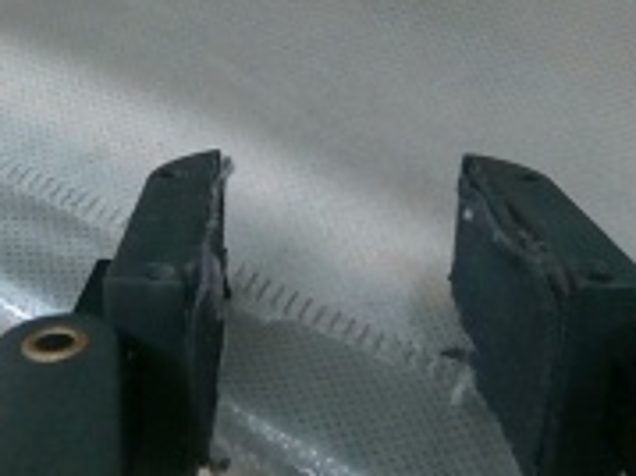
The depth of the spot at pixel column 545, row 449 is 8 centimetres.
Along the camera's viewing axis, the spot at pixel column 506, row 378 is 8 centimetres out.
The segment joining the spot at pixel column 115, row 381 and the spot at pixel column 545, row 449 has a length of 4 centimetres.
Measured from the camera, the spot at pixel column 143, row 378 is 7 centimetres away.
From the lens, the spot at pixel column 595, row 321 is about 7 centimetres away.
The spot at pixel column 502, row 246 is at a depth of 8 centimetres.
